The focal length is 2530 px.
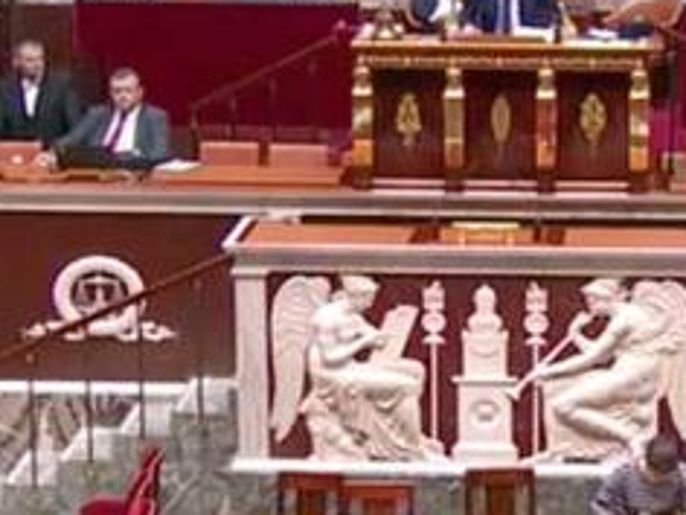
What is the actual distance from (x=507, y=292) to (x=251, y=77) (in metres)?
3.28

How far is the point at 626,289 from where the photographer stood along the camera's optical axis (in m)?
12.5

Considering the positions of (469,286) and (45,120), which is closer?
(469,286)

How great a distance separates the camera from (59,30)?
16.8 metres

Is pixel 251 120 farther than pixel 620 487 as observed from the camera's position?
Yes

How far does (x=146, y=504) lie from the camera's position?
11999 millimetres

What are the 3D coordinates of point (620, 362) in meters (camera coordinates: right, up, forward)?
(1.37, -0.52, 12.48)

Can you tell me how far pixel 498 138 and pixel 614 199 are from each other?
716mm

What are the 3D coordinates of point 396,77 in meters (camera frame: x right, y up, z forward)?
(0.29, 0.97, 13.66)

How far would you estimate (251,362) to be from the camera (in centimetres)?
1262

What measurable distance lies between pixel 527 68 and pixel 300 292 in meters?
1.91

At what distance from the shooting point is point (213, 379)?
46.3ft

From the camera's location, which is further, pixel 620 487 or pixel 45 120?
pixel 45 120

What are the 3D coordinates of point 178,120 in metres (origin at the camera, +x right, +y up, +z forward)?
(-1.01, 0.85, 15.81)

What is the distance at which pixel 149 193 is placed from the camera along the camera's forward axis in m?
14.1

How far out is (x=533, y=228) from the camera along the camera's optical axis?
13158mm

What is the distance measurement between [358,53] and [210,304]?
1.66m

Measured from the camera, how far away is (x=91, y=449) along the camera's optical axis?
13735 millimetres

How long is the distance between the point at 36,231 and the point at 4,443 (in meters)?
1.20

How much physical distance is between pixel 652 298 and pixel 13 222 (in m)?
3.83

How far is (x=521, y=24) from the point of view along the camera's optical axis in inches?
575
